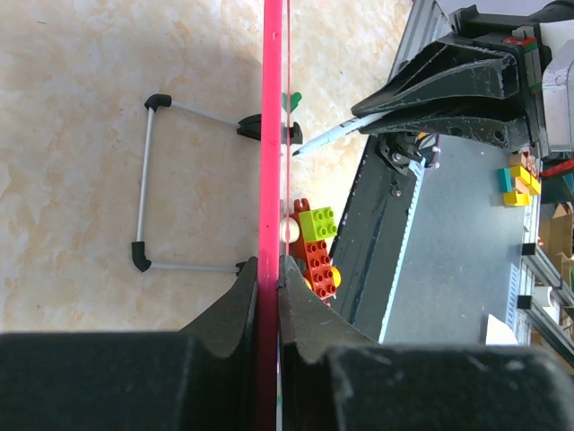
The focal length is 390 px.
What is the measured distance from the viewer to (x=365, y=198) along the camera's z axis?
1.731 feet

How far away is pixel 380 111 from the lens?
292 mm

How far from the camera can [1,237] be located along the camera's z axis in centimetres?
25.6

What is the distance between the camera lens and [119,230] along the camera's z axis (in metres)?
0.309

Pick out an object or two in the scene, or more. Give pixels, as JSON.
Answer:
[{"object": "wire stand", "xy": [143, 189]}]

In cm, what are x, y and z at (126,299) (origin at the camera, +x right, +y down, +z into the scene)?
(-12.9, 6.7, 30.5)

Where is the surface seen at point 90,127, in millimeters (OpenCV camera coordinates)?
(-159, -71, 305)

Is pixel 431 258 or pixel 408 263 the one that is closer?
pixel 408 263

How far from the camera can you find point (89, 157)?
0.989 ft

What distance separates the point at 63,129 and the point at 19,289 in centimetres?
12.3

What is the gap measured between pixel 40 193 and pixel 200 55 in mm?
204

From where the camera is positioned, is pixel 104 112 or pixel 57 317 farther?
pixel 104 112

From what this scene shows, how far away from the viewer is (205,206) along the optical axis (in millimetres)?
366

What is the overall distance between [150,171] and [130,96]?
68mm

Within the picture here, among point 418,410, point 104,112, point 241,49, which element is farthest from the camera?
point 241,49

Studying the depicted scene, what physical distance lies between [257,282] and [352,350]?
0.262ft

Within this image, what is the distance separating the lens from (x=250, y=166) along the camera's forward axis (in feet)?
1.337

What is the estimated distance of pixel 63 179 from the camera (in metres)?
0.287
